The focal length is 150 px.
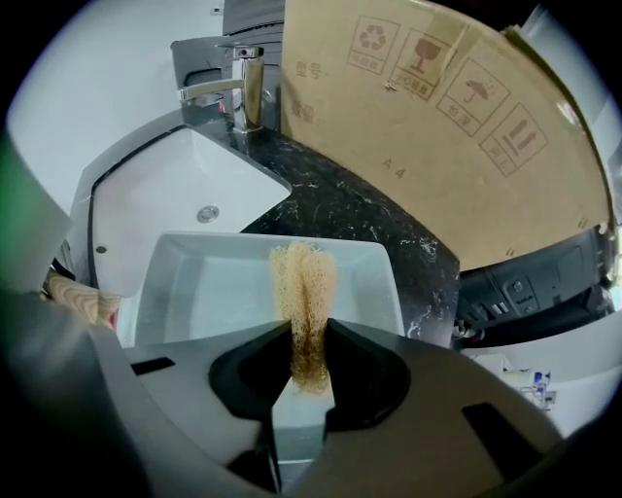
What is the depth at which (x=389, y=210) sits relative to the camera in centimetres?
21.5

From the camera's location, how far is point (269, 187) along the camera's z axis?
0.731 ft

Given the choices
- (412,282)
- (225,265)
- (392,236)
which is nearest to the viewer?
(225,265)

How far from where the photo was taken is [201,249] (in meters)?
0.112

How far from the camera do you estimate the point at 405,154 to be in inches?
6.29

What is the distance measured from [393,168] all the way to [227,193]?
33.7 cm

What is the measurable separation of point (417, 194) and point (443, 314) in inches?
7.03

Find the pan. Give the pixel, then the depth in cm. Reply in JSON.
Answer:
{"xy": [204, 291], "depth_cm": 10.9}

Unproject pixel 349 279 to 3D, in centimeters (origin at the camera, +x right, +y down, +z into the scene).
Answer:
(3.6, 3.1, 14.1)

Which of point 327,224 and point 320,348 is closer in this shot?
point 320,348

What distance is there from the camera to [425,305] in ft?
0.494

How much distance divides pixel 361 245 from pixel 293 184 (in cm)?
13.6

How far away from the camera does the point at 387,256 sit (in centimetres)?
12.1

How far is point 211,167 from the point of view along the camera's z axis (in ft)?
1.002

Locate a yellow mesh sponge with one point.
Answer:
(303, 291)

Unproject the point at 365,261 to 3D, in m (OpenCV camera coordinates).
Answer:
(0.049, 0.012, 0.133)

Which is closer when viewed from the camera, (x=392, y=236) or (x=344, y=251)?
(x=344, y=251)

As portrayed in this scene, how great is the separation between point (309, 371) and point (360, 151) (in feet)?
0.927

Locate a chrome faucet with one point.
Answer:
(243, 91)

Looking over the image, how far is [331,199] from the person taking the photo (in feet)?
0.649
